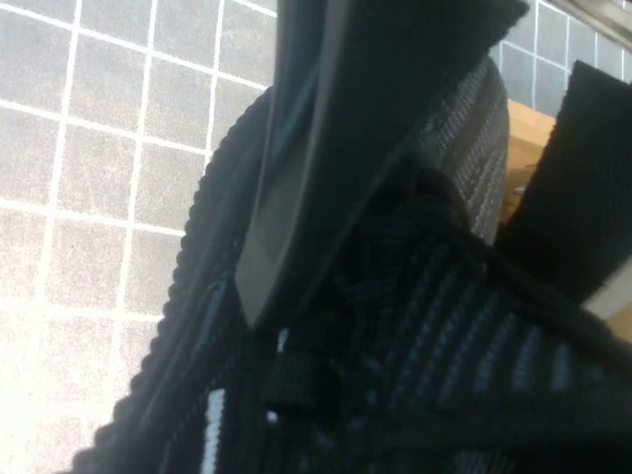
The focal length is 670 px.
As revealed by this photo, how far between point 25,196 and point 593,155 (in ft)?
0.902

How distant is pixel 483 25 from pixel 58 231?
295 millimetres

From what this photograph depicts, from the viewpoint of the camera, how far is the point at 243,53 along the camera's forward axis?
0.407m

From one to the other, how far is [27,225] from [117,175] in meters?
0.052

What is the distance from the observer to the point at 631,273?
5.33 inches

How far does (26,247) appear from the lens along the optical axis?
1.074ft

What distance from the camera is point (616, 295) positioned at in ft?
0.460

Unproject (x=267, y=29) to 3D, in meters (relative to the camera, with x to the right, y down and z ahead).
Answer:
(-0.030, -0.127, 0.419)

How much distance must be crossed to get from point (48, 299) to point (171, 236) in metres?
0.071

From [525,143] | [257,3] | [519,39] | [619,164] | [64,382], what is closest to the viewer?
[619,164]

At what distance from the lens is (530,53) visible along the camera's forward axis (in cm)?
56.1

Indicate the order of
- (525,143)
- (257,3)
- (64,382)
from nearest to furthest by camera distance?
(64,382)
(525,143)
(257,3)

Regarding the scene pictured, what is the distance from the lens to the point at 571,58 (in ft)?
1.942

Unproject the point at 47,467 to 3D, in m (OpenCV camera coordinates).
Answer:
(-0.128, 0.110, 0.322)

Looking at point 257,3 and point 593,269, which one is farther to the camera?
point 257,3

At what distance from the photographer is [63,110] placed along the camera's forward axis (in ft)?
1.132

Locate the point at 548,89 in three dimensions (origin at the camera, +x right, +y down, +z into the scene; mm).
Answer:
(193, -123, 570)

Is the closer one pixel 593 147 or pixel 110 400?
pixel 593 147

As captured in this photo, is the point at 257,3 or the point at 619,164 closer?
the point at 619,164

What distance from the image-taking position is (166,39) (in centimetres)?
38.1

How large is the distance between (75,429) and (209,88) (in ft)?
0.651

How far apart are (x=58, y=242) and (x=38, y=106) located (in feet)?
0.223

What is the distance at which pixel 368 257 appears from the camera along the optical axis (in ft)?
0.331
